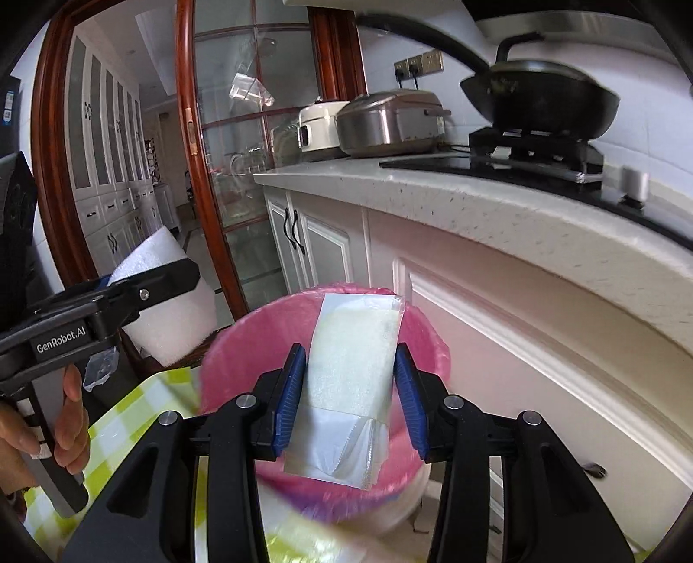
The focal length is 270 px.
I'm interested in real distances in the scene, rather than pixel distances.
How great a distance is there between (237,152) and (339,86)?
598 millimetres

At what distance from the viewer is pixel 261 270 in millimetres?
1322

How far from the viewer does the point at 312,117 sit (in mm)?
830

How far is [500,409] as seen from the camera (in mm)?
251

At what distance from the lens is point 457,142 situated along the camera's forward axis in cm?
76.7

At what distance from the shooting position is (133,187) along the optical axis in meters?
1.77

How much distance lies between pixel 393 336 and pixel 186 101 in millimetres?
1237

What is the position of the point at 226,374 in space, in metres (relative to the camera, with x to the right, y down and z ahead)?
(-0.128, 0.092, 0.250)

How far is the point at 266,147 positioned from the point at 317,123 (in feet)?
1.24

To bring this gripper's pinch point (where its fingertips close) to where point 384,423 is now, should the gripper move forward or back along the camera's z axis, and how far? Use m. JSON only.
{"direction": "back", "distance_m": 0.024}

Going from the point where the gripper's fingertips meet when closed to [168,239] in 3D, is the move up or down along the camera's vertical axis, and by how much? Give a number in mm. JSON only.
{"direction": "up", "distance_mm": 69}

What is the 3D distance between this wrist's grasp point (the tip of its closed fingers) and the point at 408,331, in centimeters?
16.2

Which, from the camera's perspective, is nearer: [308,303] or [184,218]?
[308,303]

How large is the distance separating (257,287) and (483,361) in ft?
4.09

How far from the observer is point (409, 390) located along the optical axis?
0.09m

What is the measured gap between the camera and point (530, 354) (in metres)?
0.20

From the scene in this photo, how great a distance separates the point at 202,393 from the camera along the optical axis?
0.684 ft

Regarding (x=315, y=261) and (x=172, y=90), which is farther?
(x=172, y=90)

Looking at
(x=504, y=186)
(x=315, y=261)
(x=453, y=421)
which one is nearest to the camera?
(x=453, y=421)

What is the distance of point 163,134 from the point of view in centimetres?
345.2

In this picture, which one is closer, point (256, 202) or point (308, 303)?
point (308, 303)

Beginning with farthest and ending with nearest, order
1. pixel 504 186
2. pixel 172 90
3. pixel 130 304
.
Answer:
pixel 172 90
pixel 504 186
pixel 130 304

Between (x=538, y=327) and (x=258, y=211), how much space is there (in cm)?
123.8

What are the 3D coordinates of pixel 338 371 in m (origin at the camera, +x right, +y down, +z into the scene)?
(-0.004, 0.036, 0.110)

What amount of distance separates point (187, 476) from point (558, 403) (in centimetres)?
27.8

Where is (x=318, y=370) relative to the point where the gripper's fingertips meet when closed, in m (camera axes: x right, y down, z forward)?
(-0.014, 0.000, -0.018)

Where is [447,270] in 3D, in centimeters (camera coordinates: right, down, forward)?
(10.6, -1.8, 27.2)
